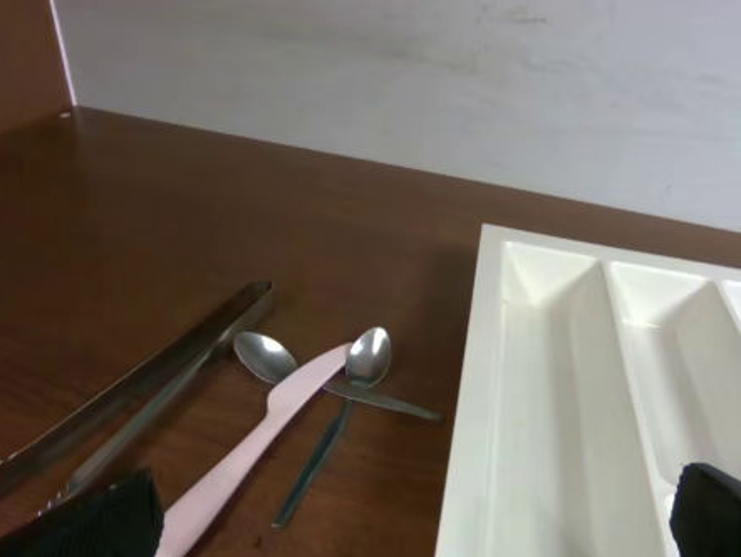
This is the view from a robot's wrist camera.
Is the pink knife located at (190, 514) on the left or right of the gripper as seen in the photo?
left
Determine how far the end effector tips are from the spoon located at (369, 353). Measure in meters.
0.237
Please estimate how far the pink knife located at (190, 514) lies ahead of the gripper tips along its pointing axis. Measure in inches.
4.4
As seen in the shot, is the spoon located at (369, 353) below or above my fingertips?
above
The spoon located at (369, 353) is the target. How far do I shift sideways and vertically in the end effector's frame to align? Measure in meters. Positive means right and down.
(-0.031, 0.100)
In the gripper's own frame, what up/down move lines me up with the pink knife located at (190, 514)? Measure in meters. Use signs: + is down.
0.126
